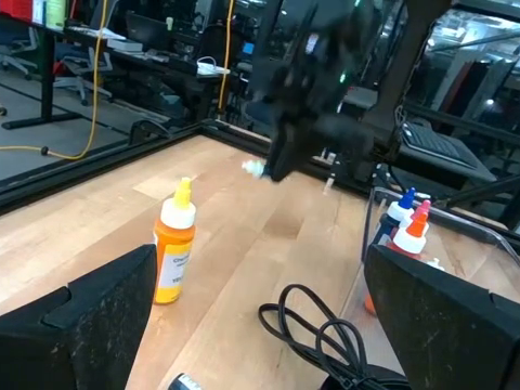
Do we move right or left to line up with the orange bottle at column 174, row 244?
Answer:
Left.
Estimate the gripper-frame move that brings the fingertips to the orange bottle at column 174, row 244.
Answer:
5.0 cm left / 8.1 cm down / 16.8 cm forward.
